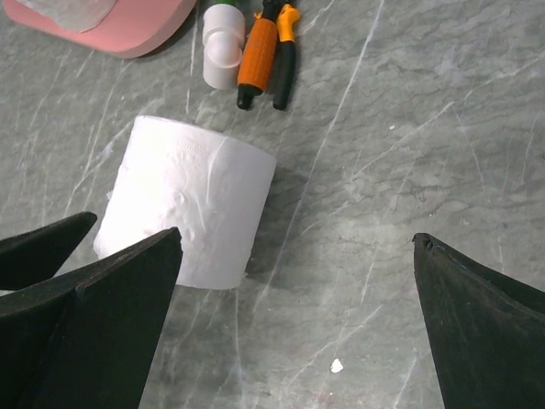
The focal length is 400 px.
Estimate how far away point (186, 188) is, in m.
0.256
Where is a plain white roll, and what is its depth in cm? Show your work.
Position in the image: (194, 175)
Edges: (116, 181), (257, 228)
Size in the image = √((257 − 116)² + (228 − 181)²) = 149 px
Actual size ≈ 10.2 cm
Distance from the camera = focal length × actual size ÷ size in the image = 400 × 10.2 ÷ 149 = 27.4 cm
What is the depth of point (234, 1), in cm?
37.9
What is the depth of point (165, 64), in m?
0.432
